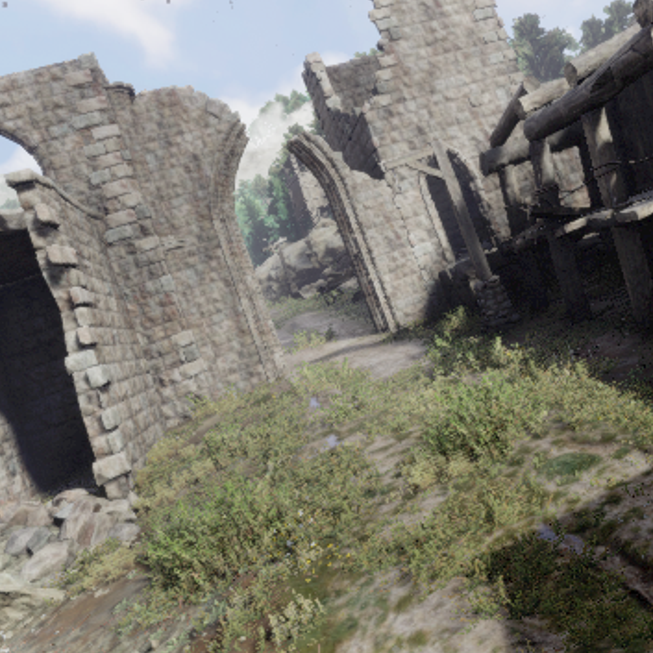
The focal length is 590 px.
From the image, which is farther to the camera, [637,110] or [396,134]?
[396,134]

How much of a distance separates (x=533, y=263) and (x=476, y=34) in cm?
977

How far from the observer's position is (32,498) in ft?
51.8

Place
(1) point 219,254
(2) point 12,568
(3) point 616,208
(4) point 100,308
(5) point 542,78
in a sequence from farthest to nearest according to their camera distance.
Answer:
(5) point 542,78 → (1) point 219,254 → (4) point 100,308 → (2) point 12,568 → (3) point 616,208

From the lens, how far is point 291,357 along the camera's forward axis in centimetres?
1986

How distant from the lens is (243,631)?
610 centimetres

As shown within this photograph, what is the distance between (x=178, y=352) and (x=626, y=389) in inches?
487

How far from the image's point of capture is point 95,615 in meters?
7.89

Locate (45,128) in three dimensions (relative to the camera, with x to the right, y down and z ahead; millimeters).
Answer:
(-7714, -5599, 16973)

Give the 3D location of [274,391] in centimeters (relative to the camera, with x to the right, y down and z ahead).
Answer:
(-127, 160, 1629)

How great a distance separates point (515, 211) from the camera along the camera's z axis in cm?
1398

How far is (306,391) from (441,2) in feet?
46.1

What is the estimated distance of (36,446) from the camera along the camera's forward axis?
16.9 meters

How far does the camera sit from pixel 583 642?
4060mm

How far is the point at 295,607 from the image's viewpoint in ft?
20.4

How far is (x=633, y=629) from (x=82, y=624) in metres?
6.26

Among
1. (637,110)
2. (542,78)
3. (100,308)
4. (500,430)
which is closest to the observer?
(500,430)

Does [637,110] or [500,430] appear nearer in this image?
[500,430]

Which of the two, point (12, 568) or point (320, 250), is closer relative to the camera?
point (12, 568)

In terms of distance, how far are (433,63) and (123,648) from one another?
17.9 m

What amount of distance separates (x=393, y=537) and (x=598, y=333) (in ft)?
21.7

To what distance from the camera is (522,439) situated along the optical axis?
24.4ft

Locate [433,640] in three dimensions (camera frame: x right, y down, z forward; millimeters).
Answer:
(835, 2310, 4707)
